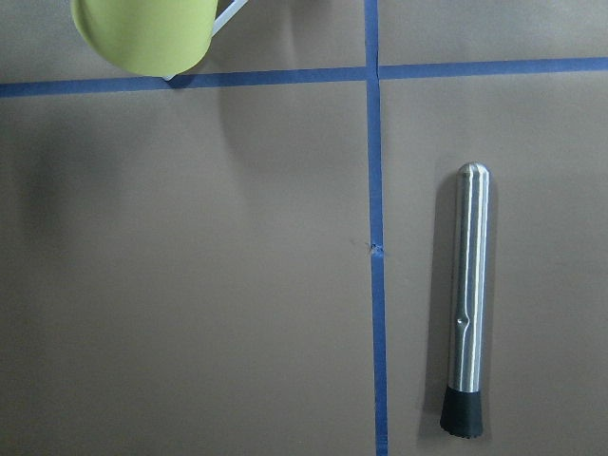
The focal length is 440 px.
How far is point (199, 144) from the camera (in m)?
0.34
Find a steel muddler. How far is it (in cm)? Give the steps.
Location: (467, 304)
Endpoints: (461, 437), (469, 163)
Size in the image = √((469 - 461)² + (437 - 163)²) = 274 px
Physical size ≈ 21.2 cm
Depth = focal length · physical size / size in the image = 440 · 21.2 / 274 = 34.0 cm
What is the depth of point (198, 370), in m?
0.36
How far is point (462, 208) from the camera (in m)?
0.33
